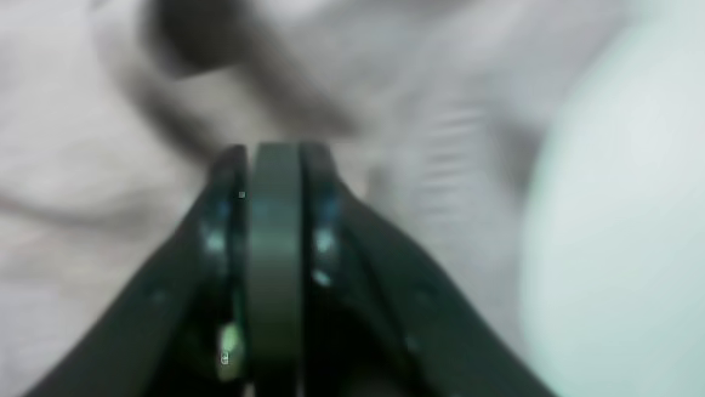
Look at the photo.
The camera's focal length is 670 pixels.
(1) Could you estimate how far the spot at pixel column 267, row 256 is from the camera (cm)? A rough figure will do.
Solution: ~9 cm
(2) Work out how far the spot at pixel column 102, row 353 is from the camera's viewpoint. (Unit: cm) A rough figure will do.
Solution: ~7 cm
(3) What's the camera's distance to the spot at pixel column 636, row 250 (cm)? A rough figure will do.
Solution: ~18 cm
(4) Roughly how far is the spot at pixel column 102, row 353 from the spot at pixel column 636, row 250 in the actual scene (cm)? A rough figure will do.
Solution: ~15 cm
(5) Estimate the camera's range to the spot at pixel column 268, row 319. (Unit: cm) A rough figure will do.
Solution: ~9 cm
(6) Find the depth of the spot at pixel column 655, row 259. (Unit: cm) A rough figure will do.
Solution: ~18 cm
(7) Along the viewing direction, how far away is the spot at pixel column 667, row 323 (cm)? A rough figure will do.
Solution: ~18 cm
